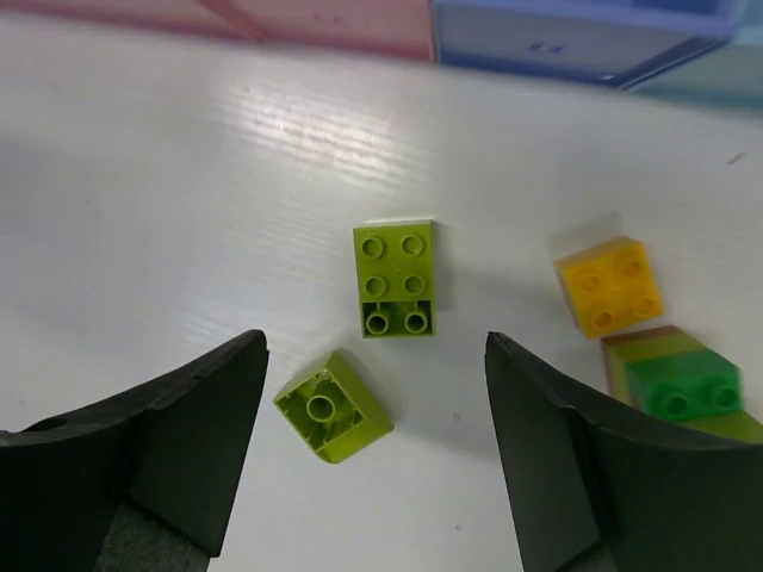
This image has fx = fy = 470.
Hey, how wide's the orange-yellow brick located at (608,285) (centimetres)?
Best guess: 3.3 centimetres.
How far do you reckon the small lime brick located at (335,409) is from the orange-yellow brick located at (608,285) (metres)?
Around 0.126 metres, point to point.
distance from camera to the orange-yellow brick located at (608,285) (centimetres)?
Depth: 18.3 centimetres.
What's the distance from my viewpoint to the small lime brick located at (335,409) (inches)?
Its depth is about 8.2 inches.
